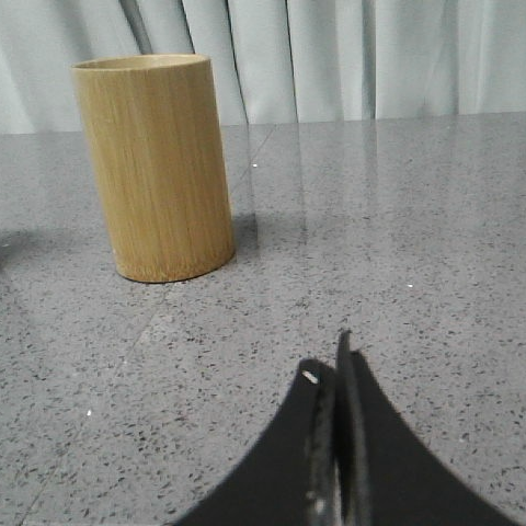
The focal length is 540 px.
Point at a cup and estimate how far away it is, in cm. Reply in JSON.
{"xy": [147, 106], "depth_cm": 29.9}
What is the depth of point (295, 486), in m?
0.07
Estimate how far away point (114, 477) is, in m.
0.21
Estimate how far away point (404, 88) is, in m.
0.73
